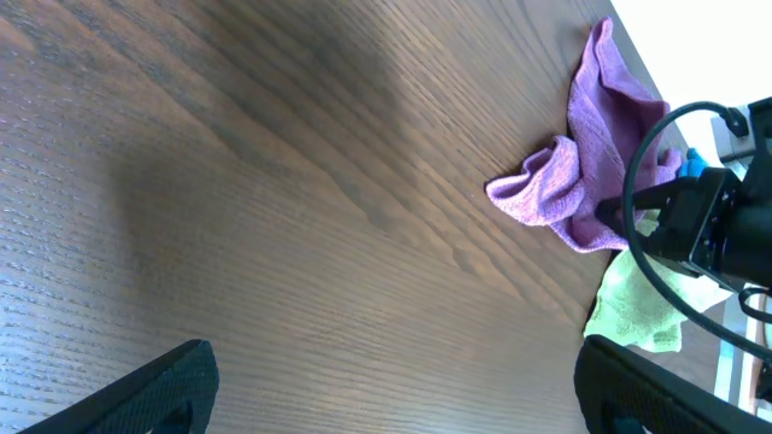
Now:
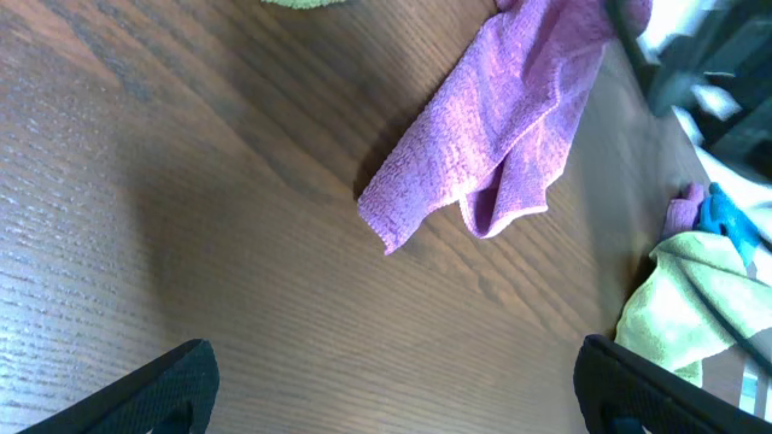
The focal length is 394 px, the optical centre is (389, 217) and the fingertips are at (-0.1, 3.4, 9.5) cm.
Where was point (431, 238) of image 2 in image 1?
[400, 210]
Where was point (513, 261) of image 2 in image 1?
[489, 231]
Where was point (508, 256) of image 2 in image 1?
[483, 227]
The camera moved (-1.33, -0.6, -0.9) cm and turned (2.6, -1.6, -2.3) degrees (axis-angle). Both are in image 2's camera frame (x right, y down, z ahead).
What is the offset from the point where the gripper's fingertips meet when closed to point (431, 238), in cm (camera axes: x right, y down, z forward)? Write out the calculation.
Match in image 1: (400, 210)
Lens distortion: small
Corrected for the turn = (400, 210) rotated by (-2.6, 1.6, 2.3) degrees = (411, 229)
Parallax in x = 411 − 431 = -20 px
Pixels from centre = 411 − 389 = 22 px
Depth = (focal length × move right − pixels from centre × move ahead) / parallax = (394 × (-1.33) − 22 × (-0.9)) / (-20) = (-524.02 − (-19.8)) / (-20) = -504.22 / (-20) = 25.2 cm
Right of the camera = (x − centre x) × depth / focal length = (431 − 389) × 25.2 / 394 = 2.7 cm
Down from the camera = (y − centre y) × depth / focal length = (238 − 217) × 25.2 / 394 = 1.3 cm
Offset = (right, down, depth) − fingertips = (2.7, 1.3, 25.2) − (-0.1, 3.4, 9.5) = (2.8, -2.1, 15.7) cm
Between the fingers? no
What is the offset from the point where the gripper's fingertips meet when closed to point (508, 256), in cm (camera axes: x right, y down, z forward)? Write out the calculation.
Match in image 1: (483, 227)
Lens distortion: small
Corrected for the turn = (483, 227) rotated by (-2.6, 1.6, 2.3) degrees = (494, 249)
Parallax in x = 494 − 508 = -14 px
Pixels from centre = 494 − 389 = 105 px
Depth = (focal length × move right − pixels from centre × move ahead) / parallax = (394 × (-1.33) − 105 × (-0.9)) / (-14) = (-524.02 − (-94.5)) / (-14) = -429.52 / (-14) = 30.7 cm
Right of the camera = (x − centre x) × depth / focal length = (508 − 389) × 30.7 / 394 = 9.3 cm
Down from the camera = (y − centre y) × depth / focal length = (256 − 217) × 30.7 / 394 = 3.0 cm
Offset = (right, down, depth) − fingertips = (9.3, 3.0, 30.7) − (-0.1, 3.4, 9.5) = (9.4, -0.4, 21.2) cm
Between the fingers? no
